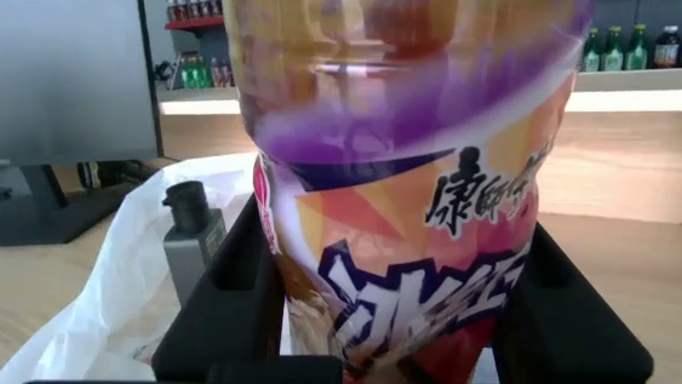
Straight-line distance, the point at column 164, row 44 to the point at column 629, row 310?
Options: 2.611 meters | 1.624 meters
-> 2.611 meters
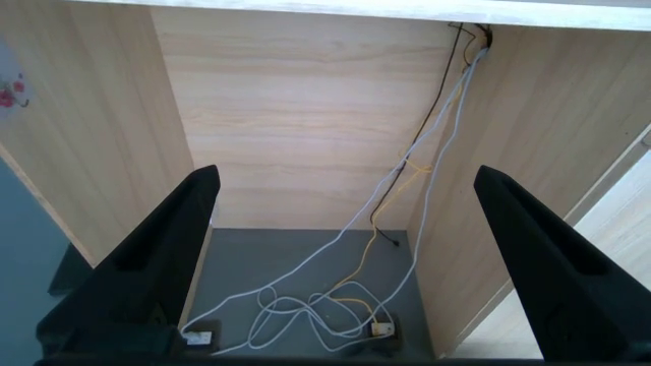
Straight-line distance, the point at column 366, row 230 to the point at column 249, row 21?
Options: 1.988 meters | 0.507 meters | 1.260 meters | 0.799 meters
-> 0.799 meters
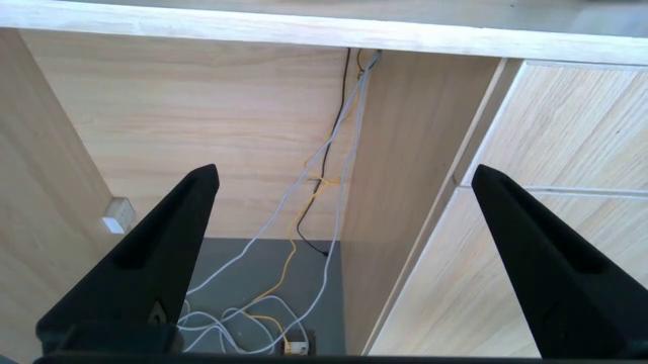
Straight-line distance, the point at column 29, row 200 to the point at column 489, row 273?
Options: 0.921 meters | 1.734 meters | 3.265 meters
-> 0.921 meters
